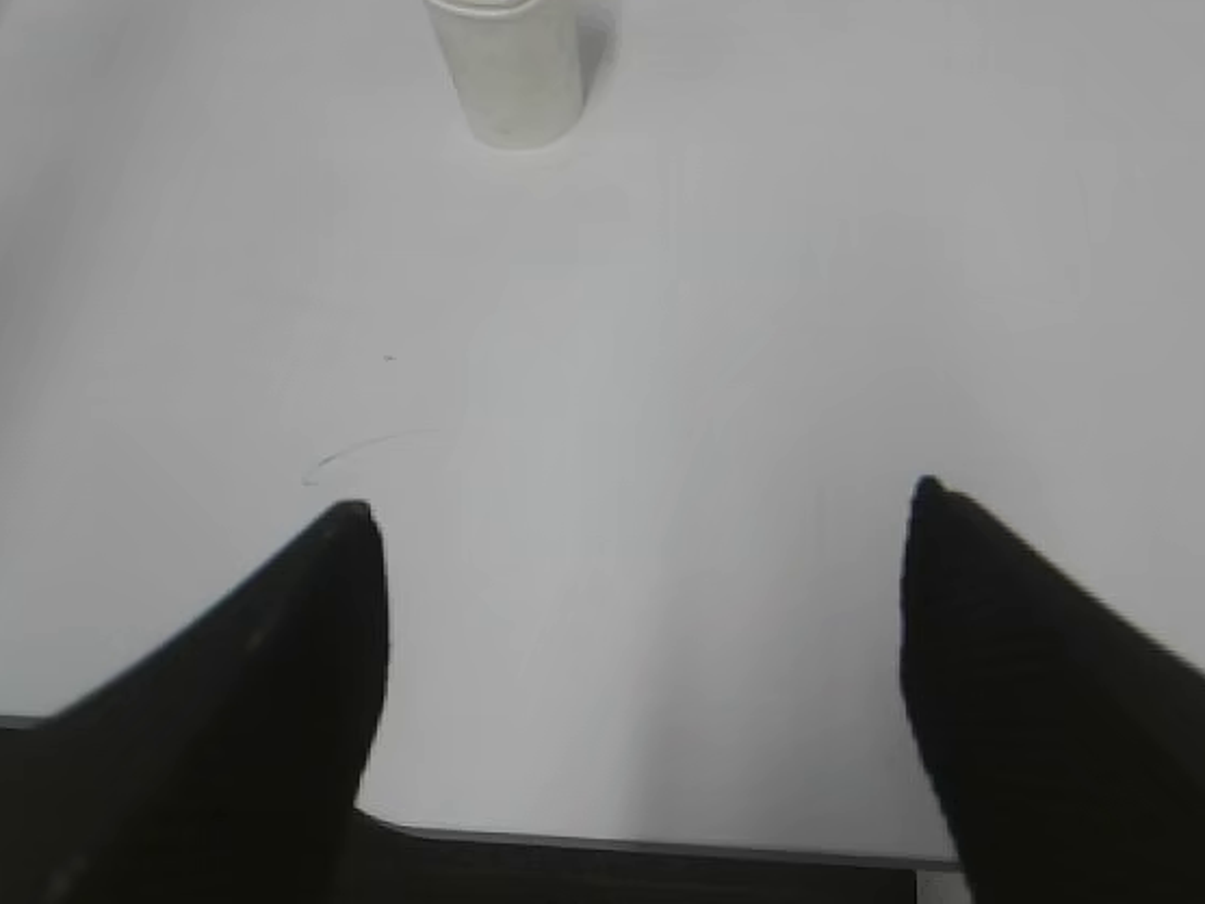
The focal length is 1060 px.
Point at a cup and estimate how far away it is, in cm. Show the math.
Pixel: (499, 11)
Edges: (430, 20), (575, 10)
Size in the image = √((575 - 430)² + (20 - 10)²) = 145 px
Actual size ≈ 5.7 cm
Depth = focal length × actual size / size in the image = 1060 × 5.7 / 145 = 41.7 cm
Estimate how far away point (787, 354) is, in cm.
39.9
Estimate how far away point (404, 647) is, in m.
0.345
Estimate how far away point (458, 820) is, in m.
0.315
